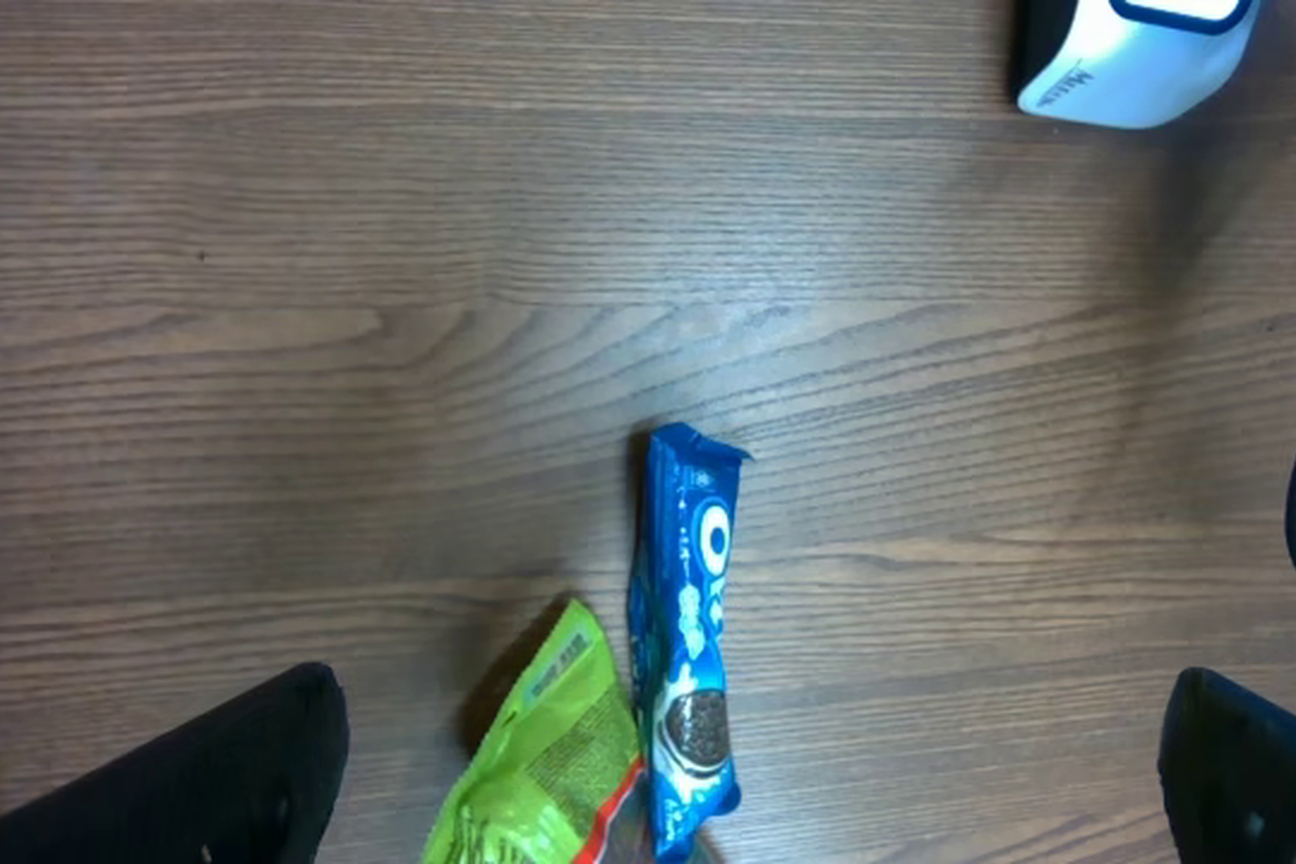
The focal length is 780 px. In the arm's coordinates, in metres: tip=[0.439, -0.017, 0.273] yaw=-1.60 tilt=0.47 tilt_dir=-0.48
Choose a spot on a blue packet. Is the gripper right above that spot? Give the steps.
Blue packet: at (690, 464)
Spot straight below the gripper: (615, 482)
Offset right in the image ≈ 0.029 m
Offset up in the image ≈ 0.012 m
Image right, in the arm's axes = (cos(yaw), sin(yaw)) = (cos(-1.60), sin(-1.60)) = (-0.029, -1.000)
Image up, in the arm's axes = (-sin(yaw), cos(yaw)) = (1.000, -0.029)
Move = offset right * image right + offset up * image up = 0.029 * (-0.029, -1.000) + 0.012 * (1.000, -0.029) = (0.011, -0.029) m
New position = tip + move = (0.439, -0.017) + (0.011, -0.029) = (0.450, -0.046) m
Length of the move = sqrt(0.011^2 + (-0.029)^2) = 0.031 m
Lined up (within 0.02 m)? 0.031 >= 0.02, so no
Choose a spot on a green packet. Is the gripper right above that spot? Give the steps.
Green packet: at (541, 807)
Spot straight below the gripper: (615, 482)
Offset right in the image ≈ -0.031 m
Offset up in the image ≈ -0.120 m
Image right, in the arm's axes = (cos(yaw), sin(yaw)) = (cos(-1.60), sin(-1.60)) = (-0.029, -1.000)
Image up, in the arm's axes = (-sin(yaw), cos(yaw)) = (1.000, -0.029)
Move = offset right * image right + offset up * image up = -0.031 * (-0.029, -1.000) + (-0.120) * (1.000, -0.029) = (-0.119, 0.034) m
New position = tip + move = (0.439, -0.017) + (-0.119, 0.034) = (0.320, 0.017) m
Length of the move = sqrt((-0.119)^2 + 0.034^2) = 0.124 m
Lined up (within 0.02 m)? 0.124 >= 0.02, so no
